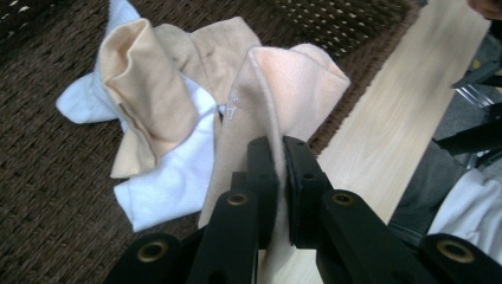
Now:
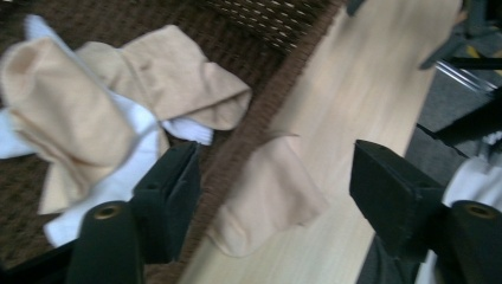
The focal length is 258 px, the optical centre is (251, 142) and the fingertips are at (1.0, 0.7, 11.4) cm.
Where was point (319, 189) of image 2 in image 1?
[346, 182]
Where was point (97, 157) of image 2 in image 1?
[167, 133]
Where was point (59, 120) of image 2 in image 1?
[144, 97]
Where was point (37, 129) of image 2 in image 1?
[129, 104]
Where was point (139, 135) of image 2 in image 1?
[200, 116]
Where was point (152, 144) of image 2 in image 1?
[209, 126]
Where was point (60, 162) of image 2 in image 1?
[143, 135]
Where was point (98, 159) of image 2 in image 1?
[168, 134]
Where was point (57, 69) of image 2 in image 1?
[148, 50]
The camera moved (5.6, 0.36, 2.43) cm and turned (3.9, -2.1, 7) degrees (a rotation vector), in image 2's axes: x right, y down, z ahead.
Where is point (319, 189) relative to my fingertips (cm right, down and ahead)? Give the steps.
Match in image 1: (346, 182)
Lens distortion: small
Corrected for the turn = (346, 182) rotated by (-3.9, 2.1, -7) degrees = (363, 188)
Shift in x = 363 - 319 = 44 px
Pixels from centre = 363 - 251 = 112 px
Depth = (focal length * move right - pixels from centre * move ahead) / shift = (258 * 5.6 - 112 * 2.43) / 44 = (1444.8 - 272.16) / 44 = 1172.64 / 44 = 26.7 cm
Right of the camera = (x - centre x) * depth / focal length = (319 - 251) * 26.7 / 258 = 7.0 cm
Down from the camera = (y - centre y) * depth / focal length = (189 - 142) * 26.7 / 258 = 4.9 cm
From the fingertips = (right, down, depth) - fingertips = (7.0, 4.9, 26.7) - (1.0, 0.7, 11.4) = (6.0, 4.2, 15.3) cm
Between the fingers? no
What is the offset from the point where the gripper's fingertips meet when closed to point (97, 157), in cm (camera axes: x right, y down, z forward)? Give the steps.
Match in image 1: (167, 133)
Lens distortion: small
Corrected for the turn = (167, 133) rotated by (-3.9, 2.1, -7) degrees = (178, 160)
Shift in x = 178 - 97 = 81 px
Pixels from centre = 178 - 251 = -73 px
Depth = (focal length * move right - pixels from centre * move ahead) / shift = (258 * 5.6 - (-73) * 2.43) / 81 = (1444.8 - (-177.39)) / 81 = 1622.19 / 81 = 20.0 cm
Right of the camera = (x - centre x) * depth / focal length = (97 - 251) * 20.0 / 258 = -11.9 cm
Down from the camera = (y - centre y) * depth / focal length = (157 - 142) * 20.0 / 258 = 1.2 cm
From the fingertips = (right, down, depth) - fingertips = (-11.9, 1.2, 20.0) - (1.0, 0.7, 11.4) = (-12.9, 0.5, 8.6) cm
Between the fingers? no
